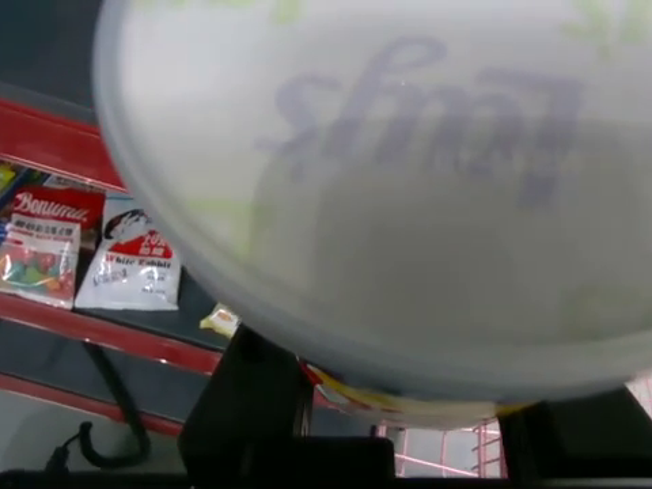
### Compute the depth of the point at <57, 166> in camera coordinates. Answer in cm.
~29.5 cm.

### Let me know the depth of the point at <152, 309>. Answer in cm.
~65.3 cm.

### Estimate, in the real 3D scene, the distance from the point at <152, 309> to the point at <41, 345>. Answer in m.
~0.524 m.

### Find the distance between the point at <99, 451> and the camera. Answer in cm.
~98.7 cm.

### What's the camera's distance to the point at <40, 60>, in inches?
~12.0 in.

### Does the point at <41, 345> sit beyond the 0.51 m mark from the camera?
Yes.

